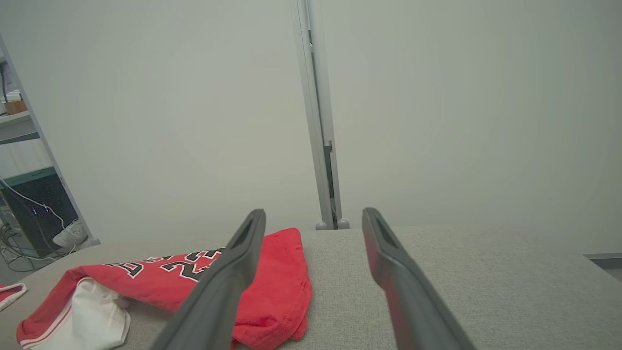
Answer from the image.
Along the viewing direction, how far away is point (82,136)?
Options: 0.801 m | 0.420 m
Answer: 0.801 m
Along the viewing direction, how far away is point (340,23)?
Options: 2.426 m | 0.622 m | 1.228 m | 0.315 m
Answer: 0.622 m
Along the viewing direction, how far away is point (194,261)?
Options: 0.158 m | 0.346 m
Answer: 0.346 m
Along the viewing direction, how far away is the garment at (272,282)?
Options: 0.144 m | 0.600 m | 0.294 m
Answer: 0.294 m
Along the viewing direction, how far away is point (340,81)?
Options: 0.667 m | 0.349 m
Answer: 0.667 m
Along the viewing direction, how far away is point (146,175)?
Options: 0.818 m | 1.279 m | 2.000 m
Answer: 0.818 m
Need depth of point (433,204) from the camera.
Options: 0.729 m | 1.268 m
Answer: 0.729 m
